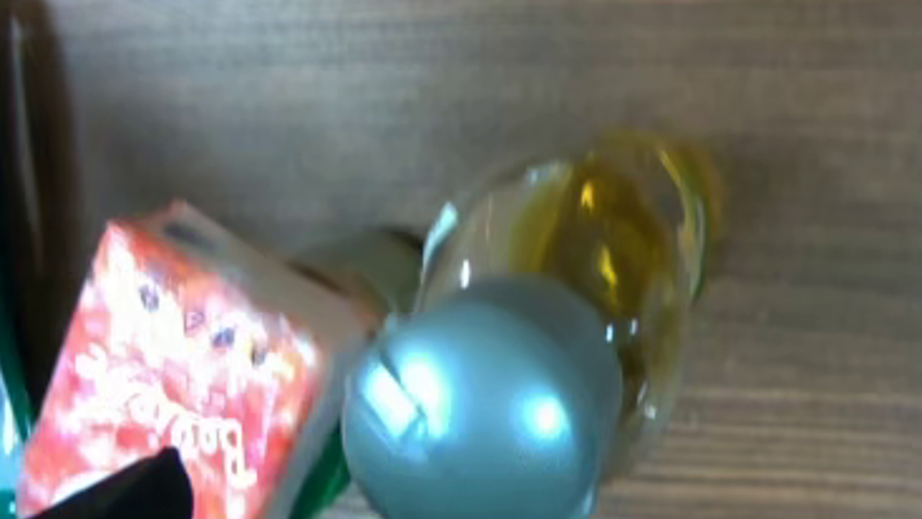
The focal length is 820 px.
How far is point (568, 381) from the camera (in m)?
0.09
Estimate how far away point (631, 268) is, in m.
0.13
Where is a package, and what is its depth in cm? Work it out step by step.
Location: (212, 341)
Endpoints: (61, 357), (304, 475)
Apparent size = √((304 − 61)² + (475 − 357)²) = 270 px
True size ≈ 5.5 cm
Distance from the camera = focal length × true size ÷ apparent size = 820 × 5.5 ÷ 270 = 16.7 cm
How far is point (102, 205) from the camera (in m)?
0.29
